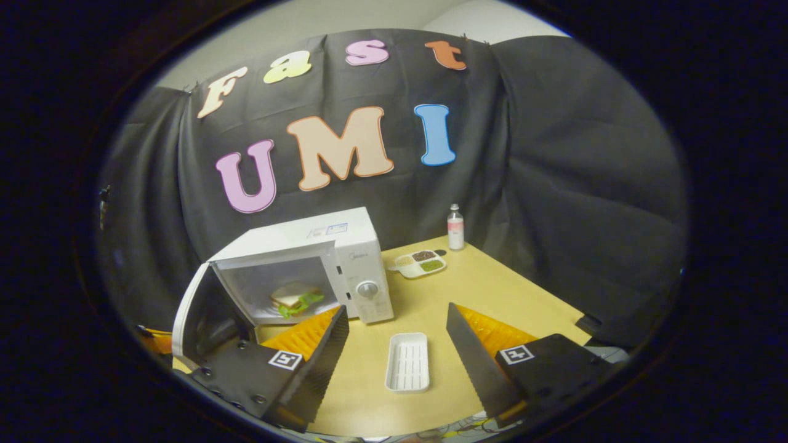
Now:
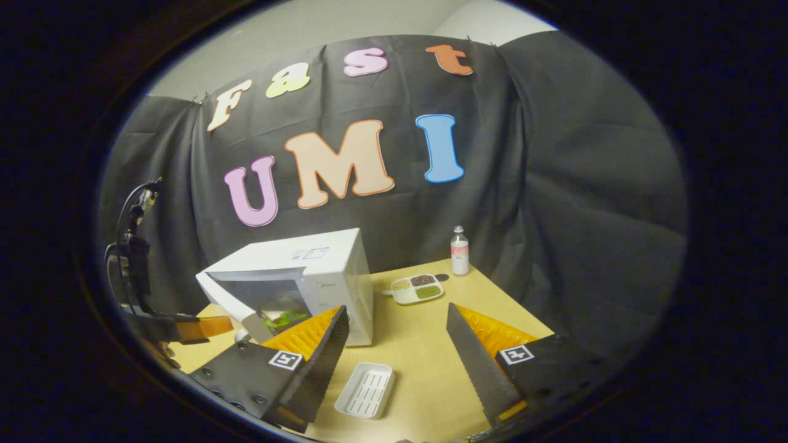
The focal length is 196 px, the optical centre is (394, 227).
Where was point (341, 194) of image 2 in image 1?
[343, 176]
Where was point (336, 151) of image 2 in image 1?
[339, 135]
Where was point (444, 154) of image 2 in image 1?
[438, 140]
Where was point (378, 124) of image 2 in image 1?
[379, 111]
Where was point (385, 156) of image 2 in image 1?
[385, 140]
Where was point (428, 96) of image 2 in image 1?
[426, 87]
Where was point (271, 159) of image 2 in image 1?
[270, 142]
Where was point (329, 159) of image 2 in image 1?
[331, 142]
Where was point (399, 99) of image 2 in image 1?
[398, 88]
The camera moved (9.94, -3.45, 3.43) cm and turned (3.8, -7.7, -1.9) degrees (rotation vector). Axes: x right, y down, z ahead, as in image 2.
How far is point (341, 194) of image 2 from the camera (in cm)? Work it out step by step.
Match in image 1: (343, 176)
Lens distortion: too large to triangulate
Depth by eye: about 66.6 cm
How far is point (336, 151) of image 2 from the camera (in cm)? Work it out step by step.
Match in image 1: (339, 135)
Lens distortion: too large to triangulate
Depth by eye: about 61.7 cm
